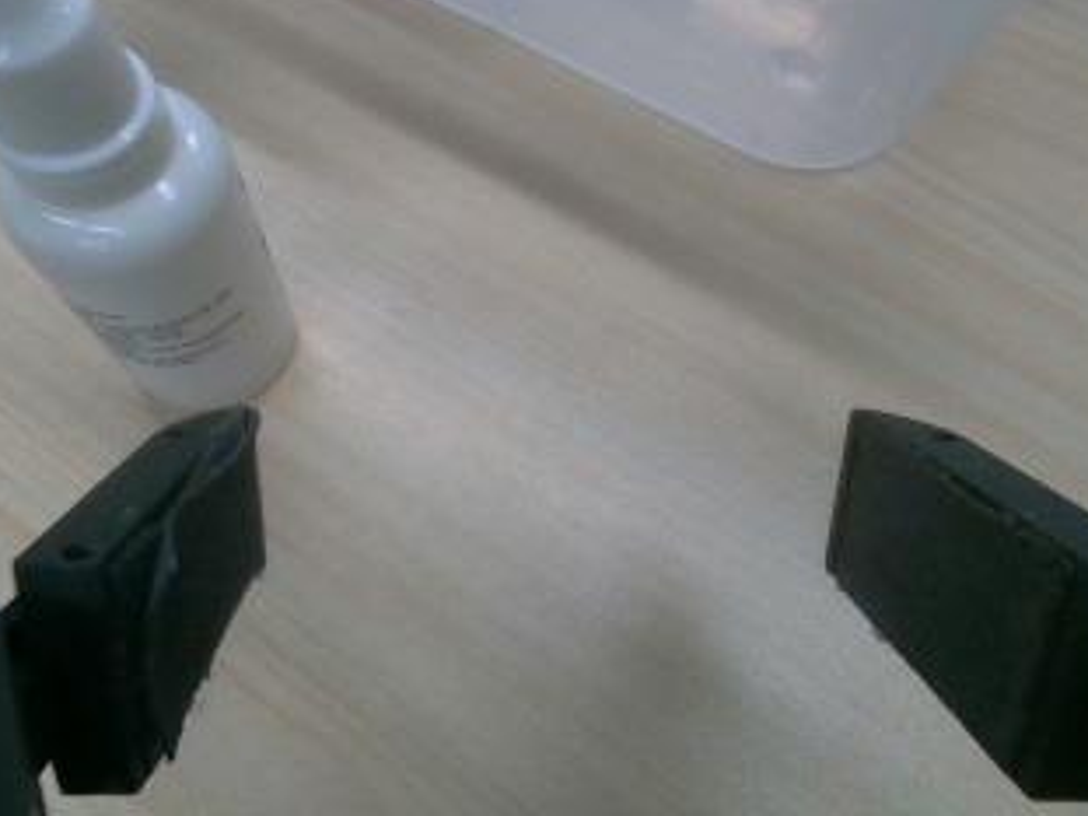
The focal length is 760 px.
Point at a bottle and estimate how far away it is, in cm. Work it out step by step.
Position in the image: (117, 183)
Opposite edges: (21, 253), (187, 102)
Apparent size = sqrt((187 - 21)**2 + (253 - 102)**2) = 224 px
Physical size ~ 2.8 cm
Depth = focal length * physical size / apparent size = 760 * 2.8 / 224 = 9.5 cm
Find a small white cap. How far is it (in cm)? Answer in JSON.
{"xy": [61, 89], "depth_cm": 7.7}
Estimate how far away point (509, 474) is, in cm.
13.8
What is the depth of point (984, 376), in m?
0.150
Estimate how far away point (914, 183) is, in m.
0.167
